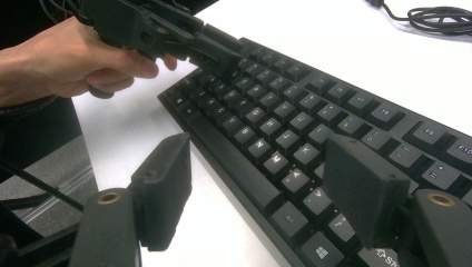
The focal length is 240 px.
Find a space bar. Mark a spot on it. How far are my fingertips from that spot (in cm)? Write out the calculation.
Where the fingertips would meet: pixel (254, 147), depth ~ 11.2 cm
Space bar: pixel (264, 196), depth ~ 15.5 cm
Forward = object depth - fingertip depth = 15.5 - 11.2 = 4.3 cm
Right of the fingertips ~ 1.0 cm
Down from the fingertips ~ 3.4 cm
Straight-line distance = sqrt(forward**2 + right**2 + down**2) = sqrt(4.3**2 + 1.0**2 + 3.4**2) = 5.6 cm
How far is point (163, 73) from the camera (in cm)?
33.1
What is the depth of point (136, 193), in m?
0.068
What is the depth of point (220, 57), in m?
0.201
